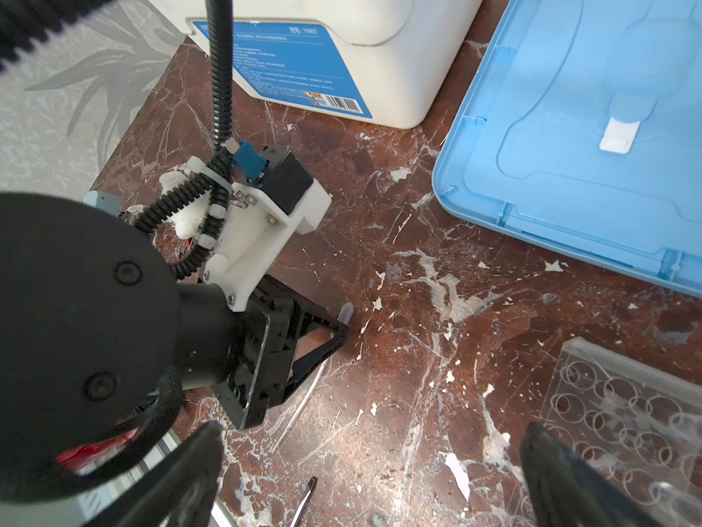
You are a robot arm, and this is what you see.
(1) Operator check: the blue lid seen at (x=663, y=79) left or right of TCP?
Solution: right
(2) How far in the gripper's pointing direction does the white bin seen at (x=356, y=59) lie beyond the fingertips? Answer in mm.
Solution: 222
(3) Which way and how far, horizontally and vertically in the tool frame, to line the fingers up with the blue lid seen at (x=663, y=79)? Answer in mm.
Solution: 229 to the right / 104 up
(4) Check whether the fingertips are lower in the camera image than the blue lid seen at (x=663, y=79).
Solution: yes
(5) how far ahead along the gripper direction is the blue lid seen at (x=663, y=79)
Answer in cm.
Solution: 19.7
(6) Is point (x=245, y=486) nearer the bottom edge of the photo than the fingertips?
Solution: yes
